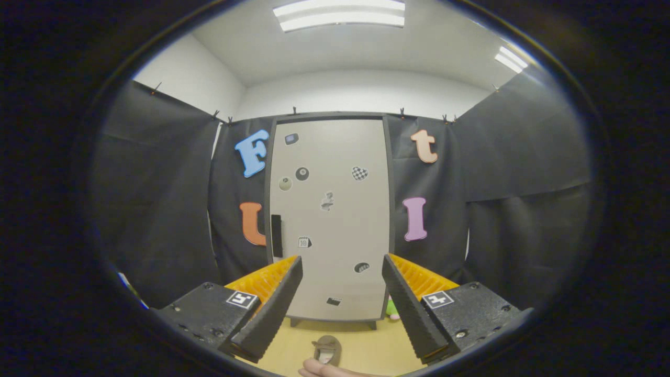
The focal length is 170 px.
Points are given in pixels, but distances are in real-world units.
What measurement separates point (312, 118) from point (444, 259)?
1.23m

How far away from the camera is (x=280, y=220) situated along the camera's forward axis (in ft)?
1.56

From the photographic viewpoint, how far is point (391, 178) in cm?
47.3

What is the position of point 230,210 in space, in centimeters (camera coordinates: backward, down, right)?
(-104.5, 12.2, -78.4)

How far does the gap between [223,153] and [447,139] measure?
1.70 m

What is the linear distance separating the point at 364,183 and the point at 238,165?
103.0 centimetres

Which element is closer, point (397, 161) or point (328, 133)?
point (328, 133)

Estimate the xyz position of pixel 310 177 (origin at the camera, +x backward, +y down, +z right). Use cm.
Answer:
(-48.8, -6.0, -8.6)

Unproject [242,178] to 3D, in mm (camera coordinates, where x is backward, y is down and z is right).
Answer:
(-1066, -134, -687)

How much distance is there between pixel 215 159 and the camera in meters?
1.07

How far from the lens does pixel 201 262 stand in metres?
0.89

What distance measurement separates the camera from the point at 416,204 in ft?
3.50

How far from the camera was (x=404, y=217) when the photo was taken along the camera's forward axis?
107.3 centimetres

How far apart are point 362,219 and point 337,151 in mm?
239

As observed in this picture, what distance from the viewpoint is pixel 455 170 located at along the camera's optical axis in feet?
3.20

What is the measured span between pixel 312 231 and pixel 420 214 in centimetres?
85.2

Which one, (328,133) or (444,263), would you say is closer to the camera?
(328,133)

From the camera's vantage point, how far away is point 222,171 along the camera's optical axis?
1064 mm

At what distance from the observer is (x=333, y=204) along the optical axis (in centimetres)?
47.6

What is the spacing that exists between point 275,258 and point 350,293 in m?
0.26

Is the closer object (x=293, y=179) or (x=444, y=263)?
(x=293, y=179)
